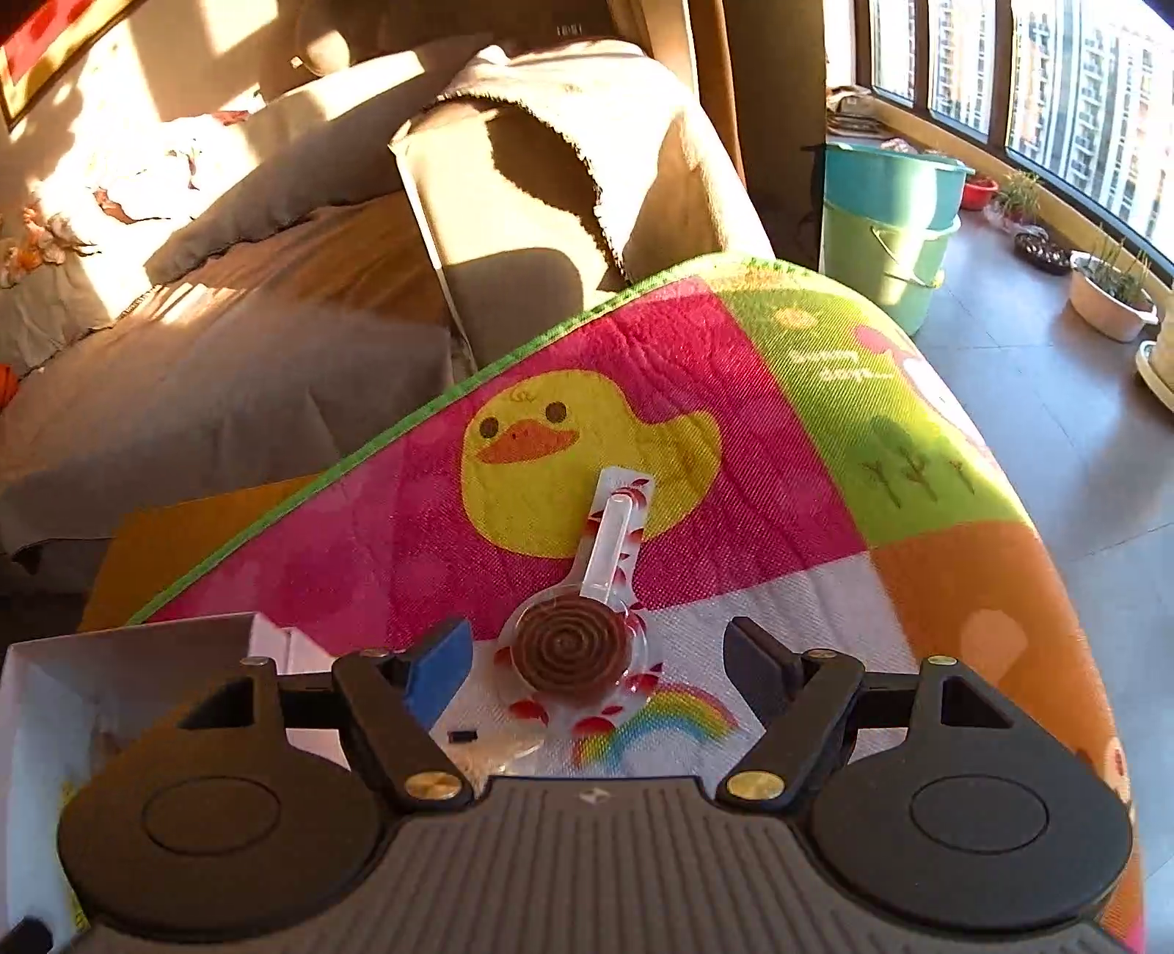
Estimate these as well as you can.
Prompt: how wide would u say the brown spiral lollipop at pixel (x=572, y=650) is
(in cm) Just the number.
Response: 4.1

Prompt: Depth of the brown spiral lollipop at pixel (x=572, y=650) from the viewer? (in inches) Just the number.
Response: 7.1

